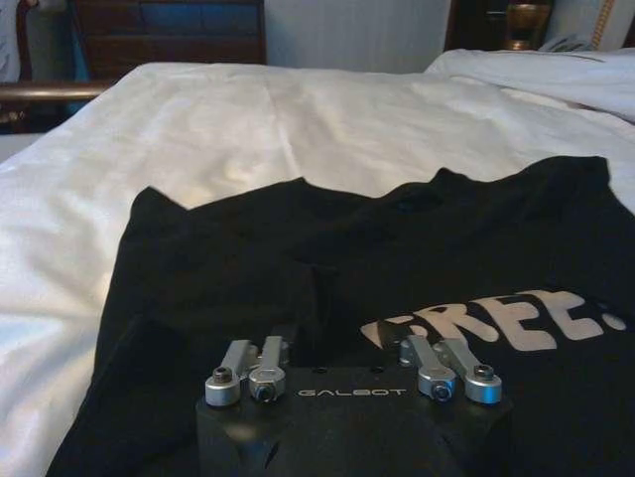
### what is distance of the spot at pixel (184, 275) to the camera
around 255mm

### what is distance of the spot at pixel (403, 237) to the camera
around 331mm

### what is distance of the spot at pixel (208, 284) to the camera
around 247mm

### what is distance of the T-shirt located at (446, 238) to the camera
around 333mm

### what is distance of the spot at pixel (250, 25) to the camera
around 2531mm

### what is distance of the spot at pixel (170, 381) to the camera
around 196mm

